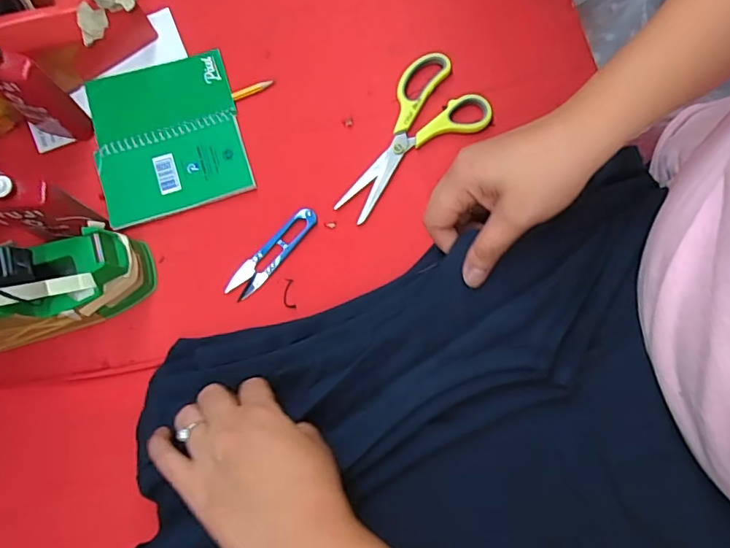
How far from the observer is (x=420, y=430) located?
0.399 metres

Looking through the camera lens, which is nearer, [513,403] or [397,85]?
[513,403]

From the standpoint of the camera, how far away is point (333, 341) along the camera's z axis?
41.8 centimetres

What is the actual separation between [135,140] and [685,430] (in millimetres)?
511

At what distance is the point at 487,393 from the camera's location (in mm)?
401

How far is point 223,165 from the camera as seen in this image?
48.6 centimetres

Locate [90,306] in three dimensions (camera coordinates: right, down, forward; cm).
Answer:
(-22.8, 2.7, 42.8)

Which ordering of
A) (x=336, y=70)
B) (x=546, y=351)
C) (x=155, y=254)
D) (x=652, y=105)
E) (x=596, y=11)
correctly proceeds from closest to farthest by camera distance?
1. (x=652, y=105)
2. (x=546, y=351)
3. (x=155, y=254)
4. (x=336, y=70)
5. (x=596, y=11)

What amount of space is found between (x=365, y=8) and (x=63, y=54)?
296 millimetres

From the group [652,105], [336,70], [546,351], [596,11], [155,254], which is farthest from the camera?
[596,11]

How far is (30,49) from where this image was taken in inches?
18.19

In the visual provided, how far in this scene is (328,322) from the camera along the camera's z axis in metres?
0.426

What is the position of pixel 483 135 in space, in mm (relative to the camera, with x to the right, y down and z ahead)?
(114, -134, 498)

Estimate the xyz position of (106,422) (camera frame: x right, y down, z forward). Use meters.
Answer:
(-0.219, 0.126, 0.438)

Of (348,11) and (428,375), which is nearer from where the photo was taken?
(428,375)

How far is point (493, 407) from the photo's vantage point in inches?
15.94

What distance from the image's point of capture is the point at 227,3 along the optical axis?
0.525m

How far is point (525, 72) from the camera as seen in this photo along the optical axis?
1.684 ft

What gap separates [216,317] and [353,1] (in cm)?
35.3

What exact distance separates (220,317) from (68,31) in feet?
0.966

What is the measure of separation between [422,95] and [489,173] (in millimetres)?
180

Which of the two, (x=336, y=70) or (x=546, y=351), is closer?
(x=546, y=351)

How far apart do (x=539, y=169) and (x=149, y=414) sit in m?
0.347
